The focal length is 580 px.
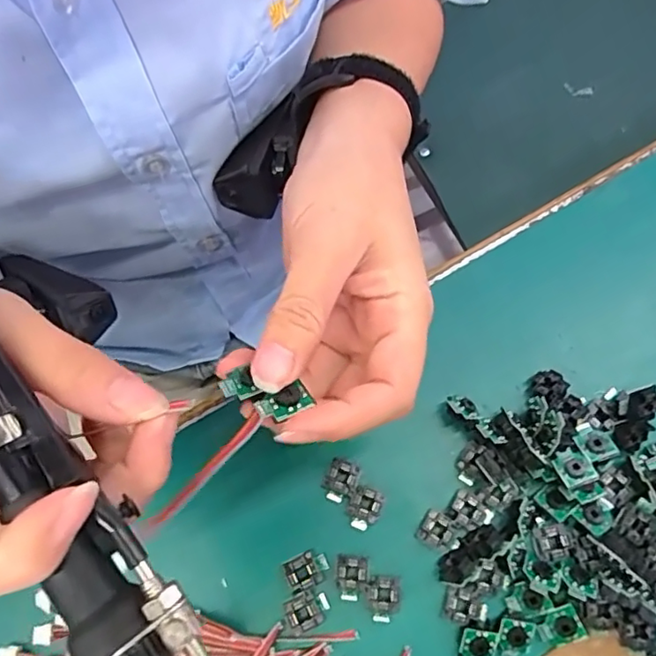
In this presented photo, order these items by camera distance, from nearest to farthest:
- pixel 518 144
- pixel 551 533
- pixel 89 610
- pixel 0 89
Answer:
pixel 89 610 → pixel 0 89 → pixel 551 533 → pixel 518 144

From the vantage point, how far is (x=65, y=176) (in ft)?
0.873

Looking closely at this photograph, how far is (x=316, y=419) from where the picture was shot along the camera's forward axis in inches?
7.08

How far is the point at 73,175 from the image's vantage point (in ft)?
0.876

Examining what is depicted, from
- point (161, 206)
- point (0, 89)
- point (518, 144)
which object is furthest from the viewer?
point (518, 144)

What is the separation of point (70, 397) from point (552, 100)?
0.722m

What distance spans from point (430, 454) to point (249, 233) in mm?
175

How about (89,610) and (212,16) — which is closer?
(89,610)

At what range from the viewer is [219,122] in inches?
10.49

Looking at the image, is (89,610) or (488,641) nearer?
(89,610)

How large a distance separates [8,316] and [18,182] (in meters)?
0.121

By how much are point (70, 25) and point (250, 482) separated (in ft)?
0.662

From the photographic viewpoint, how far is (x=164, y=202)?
0.302 metres

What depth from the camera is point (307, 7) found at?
269 millimetres

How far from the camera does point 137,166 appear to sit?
26.9cm

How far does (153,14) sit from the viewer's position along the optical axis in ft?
0.738

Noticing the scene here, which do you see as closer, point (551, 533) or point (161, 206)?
point (551, 533)

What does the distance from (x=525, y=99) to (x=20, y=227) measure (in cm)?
65.7

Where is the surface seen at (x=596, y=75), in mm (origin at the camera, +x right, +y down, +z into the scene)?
(323, -304, 693)

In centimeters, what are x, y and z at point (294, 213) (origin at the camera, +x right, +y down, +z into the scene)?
(-1.2, -4.0, 20.3)

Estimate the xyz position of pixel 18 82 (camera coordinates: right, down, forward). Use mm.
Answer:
(-122, -97, 227)

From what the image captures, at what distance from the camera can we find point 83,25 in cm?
22.1

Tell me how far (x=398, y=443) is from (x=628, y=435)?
0.104 metres
